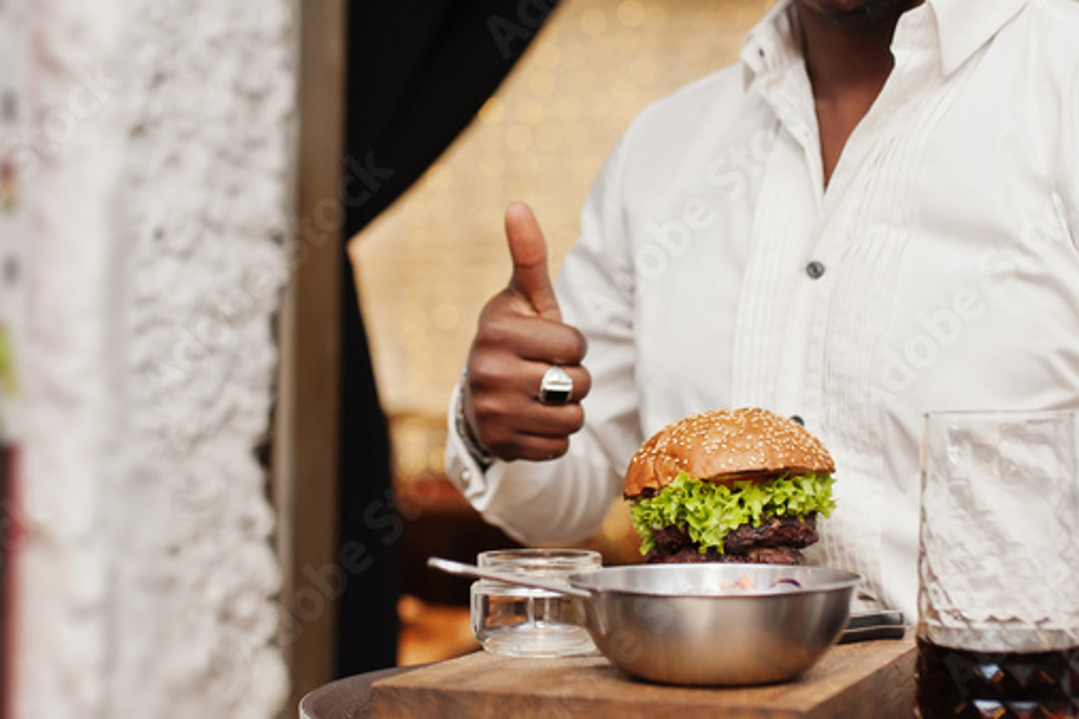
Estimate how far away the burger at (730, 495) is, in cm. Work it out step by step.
Edge pixels: (625, 484), (834, 484)
True span ≈ 15.8 cm
Span in the image = 834 - 625 = 209 px
Focal length ≈ 1660 px
Distance = focal length * true span / span in the image = 1660 * 15.8 / 209 = 125.5 cm
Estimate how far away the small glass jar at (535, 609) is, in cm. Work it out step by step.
Edge pixels: (470, 607), (585, 607)
True span ≈ 8.8 cm
Span in the image = 585 - 470 = 115 px
Distance = focal length * true span / span in the image = 1660 * 8.8 / 115 = 127.0 cm
